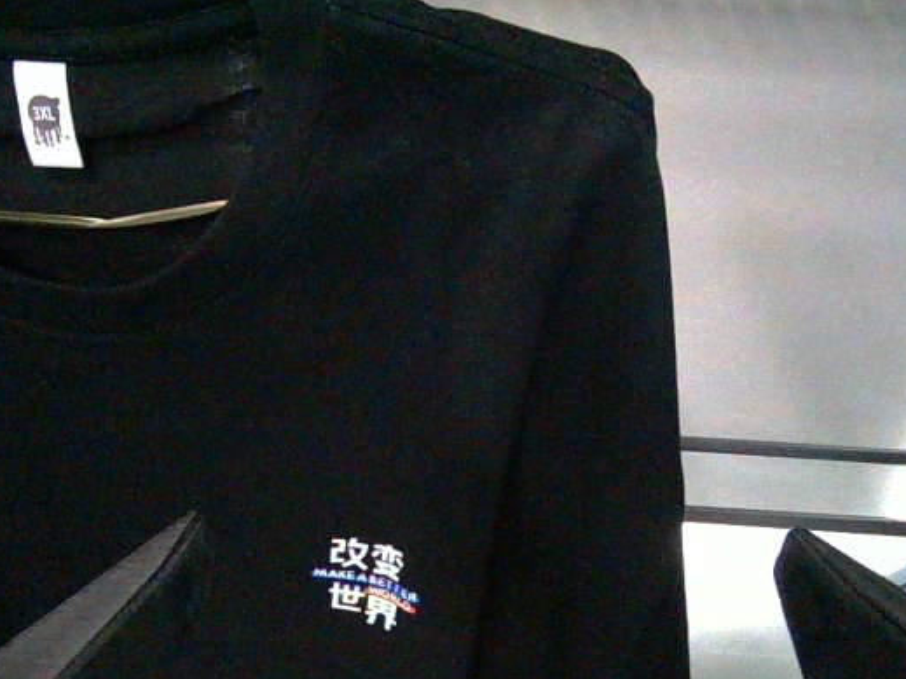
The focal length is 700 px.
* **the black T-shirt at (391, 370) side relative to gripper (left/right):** left
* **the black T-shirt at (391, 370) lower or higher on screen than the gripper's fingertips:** higher
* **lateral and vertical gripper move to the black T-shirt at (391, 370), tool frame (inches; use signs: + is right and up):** [-0.9, -2.1]
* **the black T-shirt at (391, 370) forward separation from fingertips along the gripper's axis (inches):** 6.3
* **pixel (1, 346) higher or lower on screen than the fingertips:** higher
